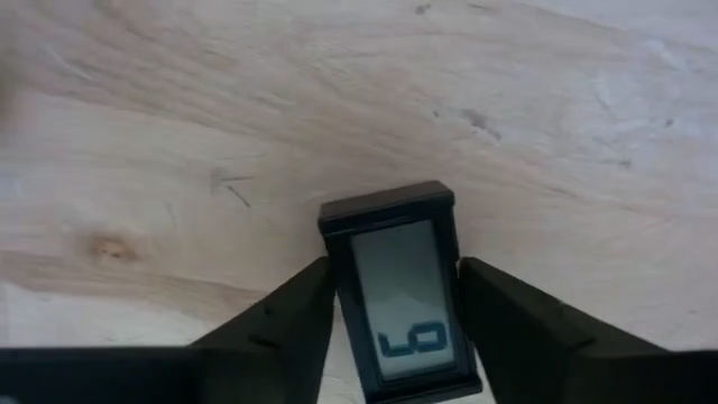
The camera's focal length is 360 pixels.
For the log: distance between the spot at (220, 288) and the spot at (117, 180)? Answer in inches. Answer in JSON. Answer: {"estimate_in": 1.6}
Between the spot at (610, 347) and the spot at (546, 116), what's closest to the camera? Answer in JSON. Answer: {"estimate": "spot at (610, 347)"}
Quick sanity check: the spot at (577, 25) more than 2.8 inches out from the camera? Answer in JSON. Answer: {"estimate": true}
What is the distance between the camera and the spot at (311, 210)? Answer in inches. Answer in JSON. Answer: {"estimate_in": 4.0}
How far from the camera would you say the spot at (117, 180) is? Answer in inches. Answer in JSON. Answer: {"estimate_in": 3.9}
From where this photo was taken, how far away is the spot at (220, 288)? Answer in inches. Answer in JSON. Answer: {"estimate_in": 4.2}
